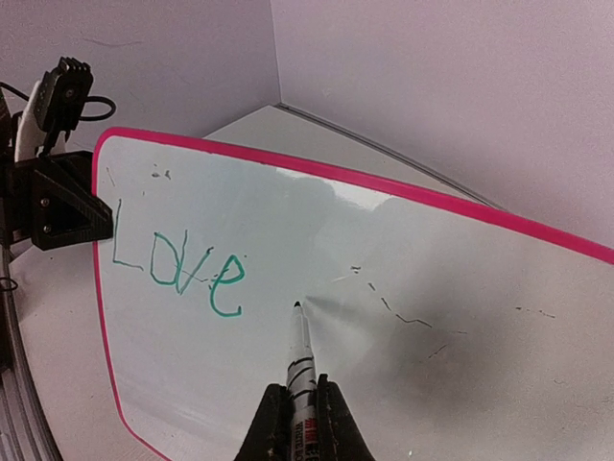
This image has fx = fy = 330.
In this photo, of the spot at pixel (425, 120) and the white marker at (302, 360), the more distant one is the spot at pixel (425, 120).
The spot at pixel (362, 325) is at a depth of 14.5 cm.
The spot at pixel (115, 282) has a depth from the camera of 21.3 cm.
As for the spot at pixel (279, 253) and the spot at pixel (495, 342), the farther away is the spot at pixel (279, 253).
